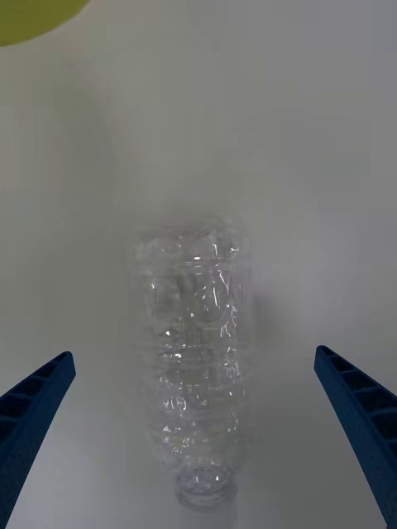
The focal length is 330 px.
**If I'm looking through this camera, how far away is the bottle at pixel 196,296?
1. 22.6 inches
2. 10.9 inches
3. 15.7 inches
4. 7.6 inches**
4

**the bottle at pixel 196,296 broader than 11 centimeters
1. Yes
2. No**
2

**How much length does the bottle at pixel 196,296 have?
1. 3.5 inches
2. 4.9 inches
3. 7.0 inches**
3

